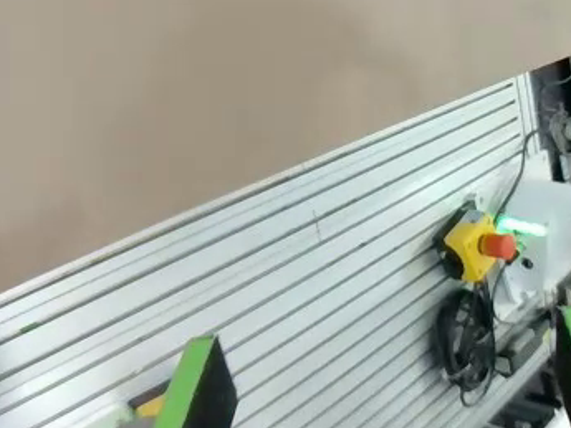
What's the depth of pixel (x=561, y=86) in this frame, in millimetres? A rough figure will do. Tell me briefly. Depth: 2475 millimetres.
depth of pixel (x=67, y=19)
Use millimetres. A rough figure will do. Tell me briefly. That's 373 millimetres.
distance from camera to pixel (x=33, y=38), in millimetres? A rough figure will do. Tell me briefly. 361 millimetres or so.
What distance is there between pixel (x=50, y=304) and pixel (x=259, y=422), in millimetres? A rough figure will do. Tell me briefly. Estimated: 289 millimetres.
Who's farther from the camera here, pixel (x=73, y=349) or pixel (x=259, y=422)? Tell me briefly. Farther: pixel (x=259, y=422)
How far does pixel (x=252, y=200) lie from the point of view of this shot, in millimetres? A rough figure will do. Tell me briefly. Its depth is about 654 millimetres.
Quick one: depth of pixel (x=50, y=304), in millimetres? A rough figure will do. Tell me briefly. Somewhere near 527 millimetres.
